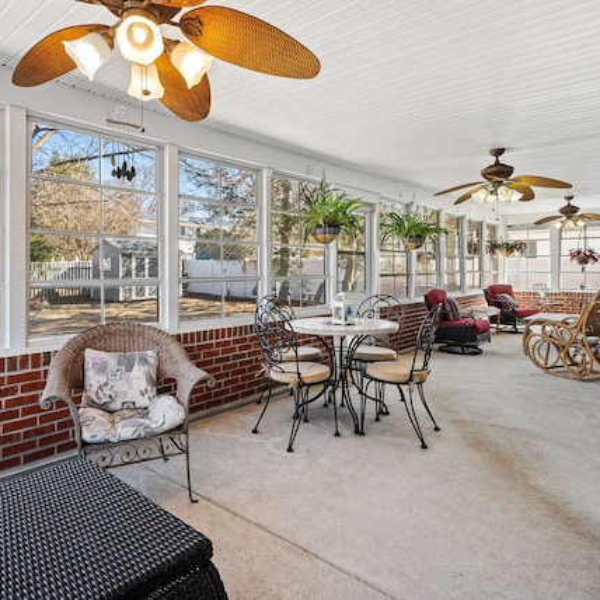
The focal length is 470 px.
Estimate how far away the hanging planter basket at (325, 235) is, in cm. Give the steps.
Opposite edges: (310, 233), (339, 234)
True span ≈ 27.3 cm
Span in the image = √((339 - 310)² + (234 - 233)²) = 29 px
Depth = focal length · true span / span in the image = 470 · 27.3 / 29 = 442.4 cm
